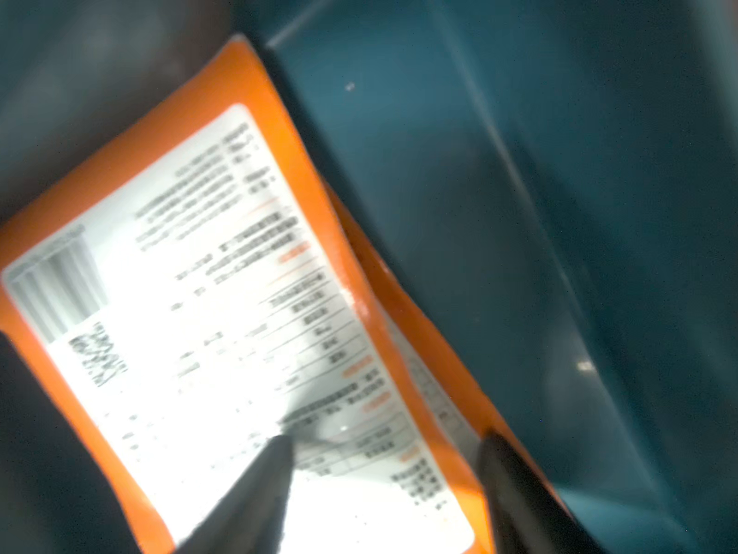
Compared with the jaws, the orange bag at (175,289) is off to the left.
Relative to where the jaws point in the wrist view, the orange bag at (175,289) is 4 centimetres up.
